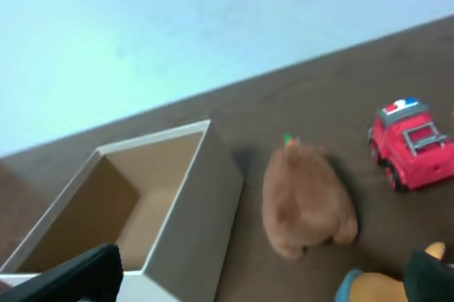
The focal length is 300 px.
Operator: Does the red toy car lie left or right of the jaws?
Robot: Right.
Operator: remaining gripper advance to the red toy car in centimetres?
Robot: About 15.9 centimeters.
